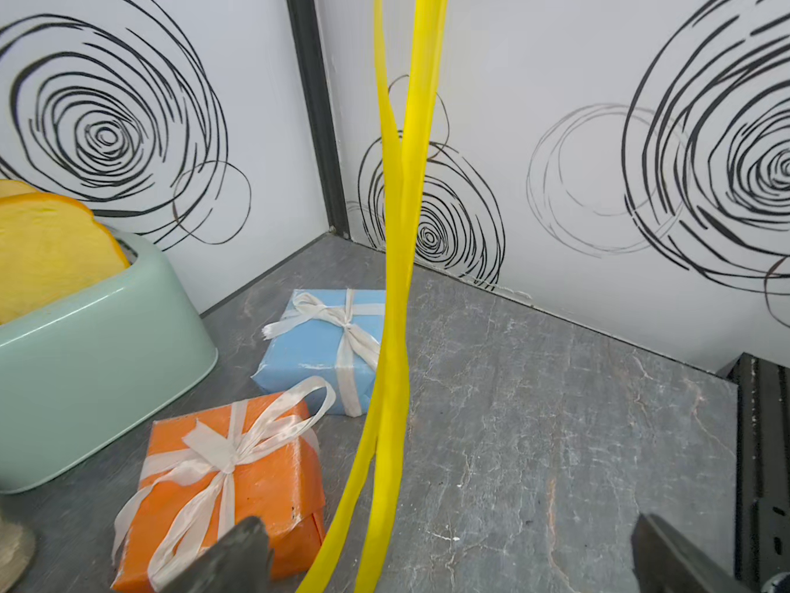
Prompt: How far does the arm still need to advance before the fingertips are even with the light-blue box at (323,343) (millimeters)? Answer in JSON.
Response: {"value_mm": 312}

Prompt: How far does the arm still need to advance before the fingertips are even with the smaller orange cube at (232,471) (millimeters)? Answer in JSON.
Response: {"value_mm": 172}

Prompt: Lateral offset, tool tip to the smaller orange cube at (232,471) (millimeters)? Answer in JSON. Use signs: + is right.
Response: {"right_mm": -180}

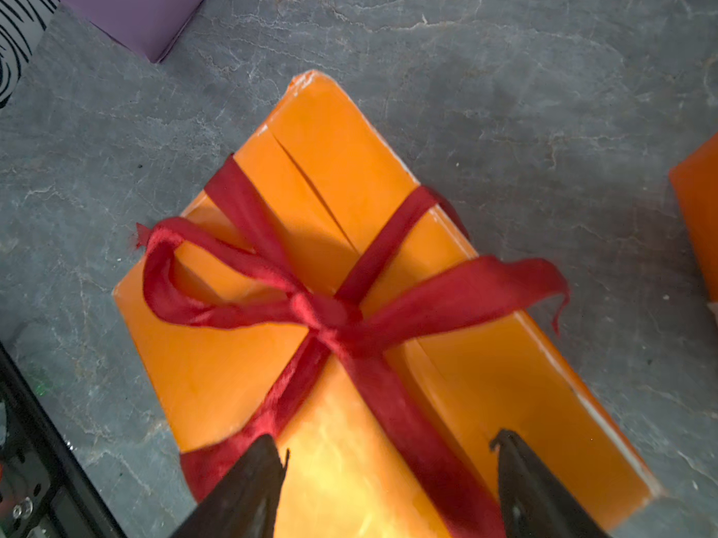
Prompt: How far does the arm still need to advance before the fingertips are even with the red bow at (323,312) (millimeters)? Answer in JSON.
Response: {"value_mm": 34}

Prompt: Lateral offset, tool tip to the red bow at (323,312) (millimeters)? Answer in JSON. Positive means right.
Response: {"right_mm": -22}

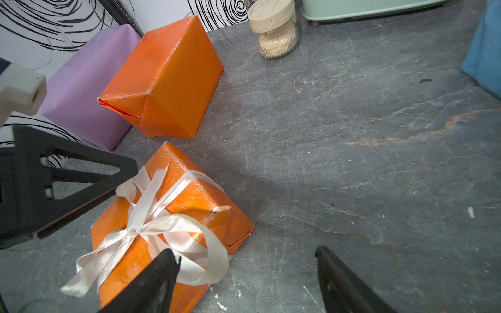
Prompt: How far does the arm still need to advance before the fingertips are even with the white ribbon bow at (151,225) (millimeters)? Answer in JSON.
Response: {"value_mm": 52}

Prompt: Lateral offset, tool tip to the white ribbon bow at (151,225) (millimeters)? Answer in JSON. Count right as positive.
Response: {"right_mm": -85}

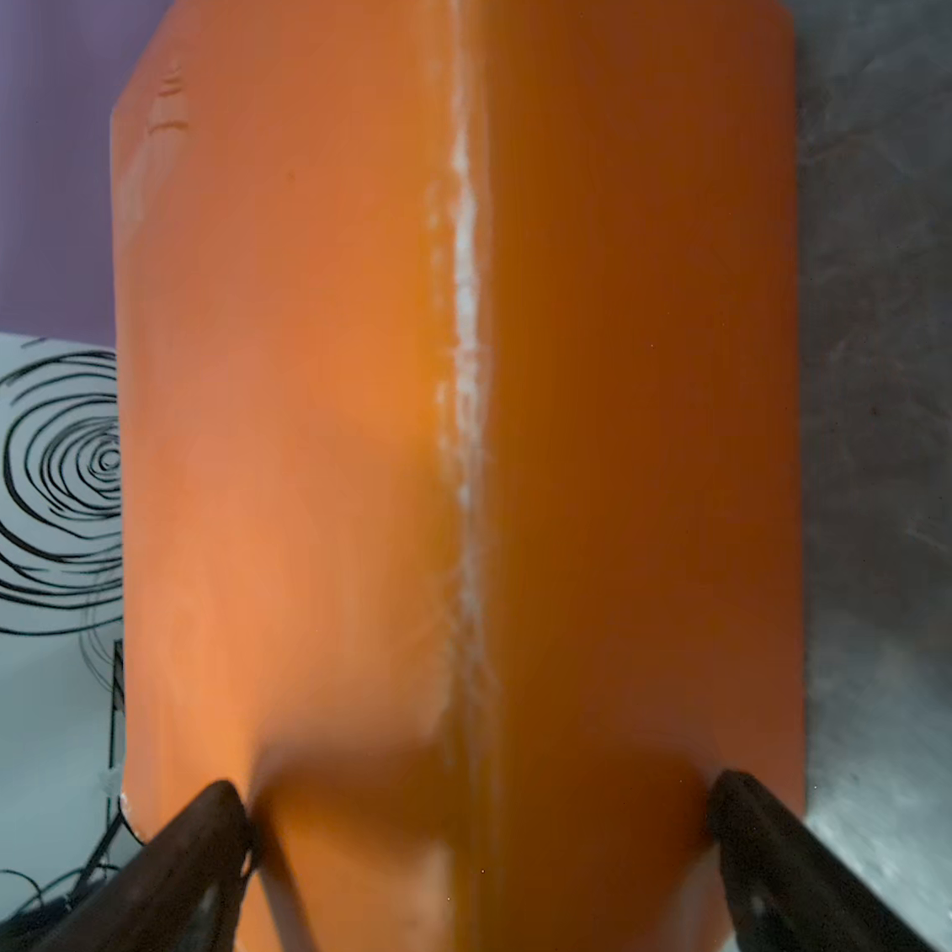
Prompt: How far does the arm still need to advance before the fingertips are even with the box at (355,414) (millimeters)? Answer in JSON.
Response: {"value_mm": 6}

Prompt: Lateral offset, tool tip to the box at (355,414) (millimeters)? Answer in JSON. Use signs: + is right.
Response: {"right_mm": -17}

